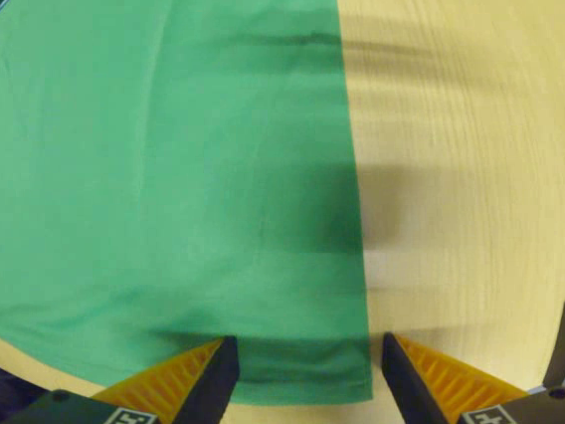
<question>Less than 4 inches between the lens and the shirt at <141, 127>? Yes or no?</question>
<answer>no</answer>
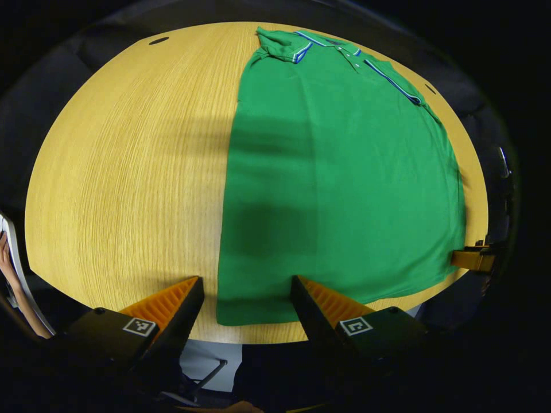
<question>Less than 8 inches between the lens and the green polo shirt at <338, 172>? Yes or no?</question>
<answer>yes</answer>
